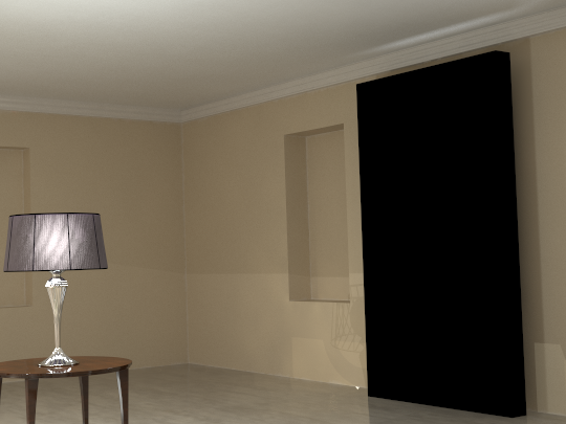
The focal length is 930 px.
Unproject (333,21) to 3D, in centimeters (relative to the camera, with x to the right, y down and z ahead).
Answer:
(30, -114, 560)

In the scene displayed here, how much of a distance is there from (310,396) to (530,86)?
98.6 inches

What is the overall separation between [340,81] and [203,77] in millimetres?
1058

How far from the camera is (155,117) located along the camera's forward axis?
845cm

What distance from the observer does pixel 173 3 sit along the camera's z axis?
5037mm

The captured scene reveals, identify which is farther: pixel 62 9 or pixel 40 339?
pixel 40 339

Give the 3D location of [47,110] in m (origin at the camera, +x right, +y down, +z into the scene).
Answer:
(-2.00, -0.87, 7.77)

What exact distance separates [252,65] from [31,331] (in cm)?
290

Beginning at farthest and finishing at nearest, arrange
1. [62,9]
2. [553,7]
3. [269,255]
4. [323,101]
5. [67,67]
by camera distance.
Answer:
[269,255], [323,101], [67,67], [553,7], [62,9]

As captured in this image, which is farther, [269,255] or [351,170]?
[269,255]

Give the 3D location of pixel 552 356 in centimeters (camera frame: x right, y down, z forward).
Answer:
(157, 85, 558)

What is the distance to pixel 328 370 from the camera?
7.08 metres

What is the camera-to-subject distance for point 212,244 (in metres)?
8.28

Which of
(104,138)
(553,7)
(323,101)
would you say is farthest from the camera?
(104,138)

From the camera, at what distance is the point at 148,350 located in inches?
327

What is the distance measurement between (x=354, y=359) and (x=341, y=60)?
2.18 meters

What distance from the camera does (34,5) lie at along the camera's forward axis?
494 centimetres

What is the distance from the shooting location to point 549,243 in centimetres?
560

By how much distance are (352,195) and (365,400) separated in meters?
1.53

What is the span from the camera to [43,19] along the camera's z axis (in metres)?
5.23

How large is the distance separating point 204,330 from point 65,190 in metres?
1.78

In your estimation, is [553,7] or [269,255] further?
[269,255]

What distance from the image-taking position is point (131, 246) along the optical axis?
8.25 meters
